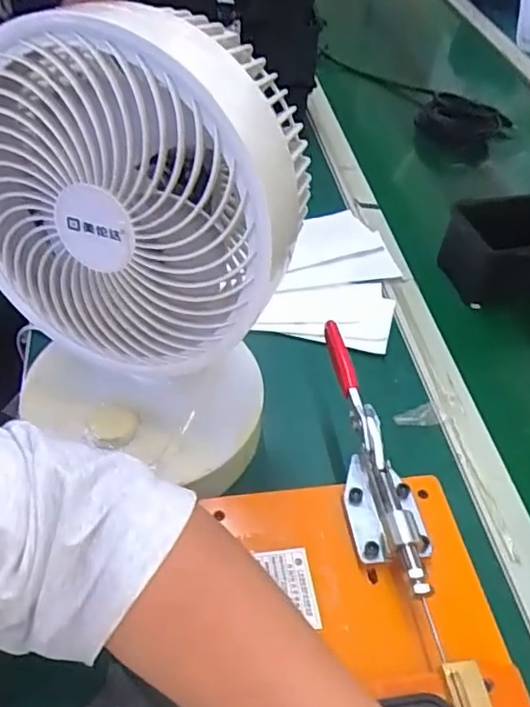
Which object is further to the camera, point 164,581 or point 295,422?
point 295,422

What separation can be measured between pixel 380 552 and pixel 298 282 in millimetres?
372

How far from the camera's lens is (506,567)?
47.7 centimetres

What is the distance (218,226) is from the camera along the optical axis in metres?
0.354

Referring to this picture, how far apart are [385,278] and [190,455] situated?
0.350 meters

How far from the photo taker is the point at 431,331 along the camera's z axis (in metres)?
0.646

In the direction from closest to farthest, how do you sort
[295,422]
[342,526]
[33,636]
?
[33,636], [342,526], [295,422]

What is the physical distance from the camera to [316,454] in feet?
1.826

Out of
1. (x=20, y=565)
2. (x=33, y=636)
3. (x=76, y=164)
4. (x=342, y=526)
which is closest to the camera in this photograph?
(x=20, y=565)

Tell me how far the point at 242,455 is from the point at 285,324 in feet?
0.600

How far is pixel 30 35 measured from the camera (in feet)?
1.043

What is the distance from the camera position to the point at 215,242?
35.9 centimetres

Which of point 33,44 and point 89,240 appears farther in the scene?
point 89,240

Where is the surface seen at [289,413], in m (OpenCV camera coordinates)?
(0.024, 0.059, 0.578)

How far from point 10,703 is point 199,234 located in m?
0.337

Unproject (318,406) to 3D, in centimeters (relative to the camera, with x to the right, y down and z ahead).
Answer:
(5.2, 5.2, 57.4)

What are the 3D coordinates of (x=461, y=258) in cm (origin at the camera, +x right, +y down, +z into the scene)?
(22.8, -10.9, 70.6)

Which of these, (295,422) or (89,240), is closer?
(89,240)

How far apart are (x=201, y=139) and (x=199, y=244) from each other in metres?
0.061

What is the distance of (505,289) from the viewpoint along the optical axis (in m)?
0.698

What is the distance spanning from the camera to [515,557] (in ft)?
1.565

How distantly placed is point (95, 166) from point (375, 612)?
32.4cm

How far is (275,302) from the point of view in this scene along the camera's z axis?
656 millimetres
